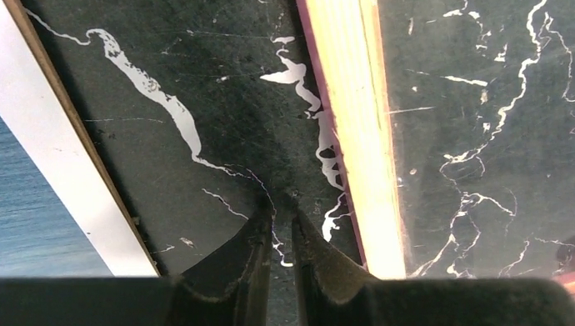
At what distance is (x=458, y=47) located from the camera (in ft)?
0.373

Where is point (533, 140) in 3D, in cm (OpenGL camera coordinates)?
(10.1, 0.9, -14.7)

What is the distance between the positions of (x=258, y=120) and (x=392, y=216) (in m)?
0.070

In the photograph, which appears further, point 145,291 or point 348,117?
point 348,117

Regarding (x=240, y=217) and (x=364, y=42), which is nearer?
(x=364, y=42)

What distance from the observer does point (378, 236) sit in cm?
15.2

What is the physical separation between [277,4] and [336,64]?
0.023 meters

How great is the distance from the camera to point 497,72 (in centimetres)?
12.2

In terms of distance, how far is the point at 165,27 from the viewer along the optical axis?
0.096m

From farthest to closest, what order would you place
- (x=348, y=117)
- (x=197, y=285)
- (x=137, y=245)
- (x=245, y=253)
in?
(x=137, y=245) → (x=348, y=117) → (x=245, y=253) → (x=197, y=285)

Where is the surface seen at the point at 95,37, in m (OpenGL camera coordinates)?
(-0.050, 0.033, -0.094)

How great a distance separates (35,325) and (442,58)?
0.121 metres

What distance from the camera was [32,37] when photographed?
0.286 ft

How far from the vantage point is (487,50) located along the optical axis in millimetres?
116

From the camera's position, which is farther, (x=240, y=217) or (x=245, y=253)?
(x=240, y=217)

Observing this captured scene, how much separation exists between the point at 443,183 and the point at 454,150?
1.9 centimetres

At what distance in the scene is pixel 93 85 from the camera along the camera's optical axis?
0.102 meters

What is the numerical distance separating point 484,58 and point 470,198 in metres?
0.072

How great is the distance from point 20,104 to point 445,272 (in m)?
0.212

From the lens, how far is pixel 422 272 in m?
0.201

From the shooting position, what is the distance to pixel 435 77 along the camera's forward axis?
119 millimetres

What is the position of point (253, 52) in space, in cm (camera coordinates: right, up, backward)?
(-1.0, 3.2, -10.4)

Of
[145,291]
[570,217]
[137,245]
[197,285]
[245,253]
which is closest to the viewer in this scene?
[145,291]
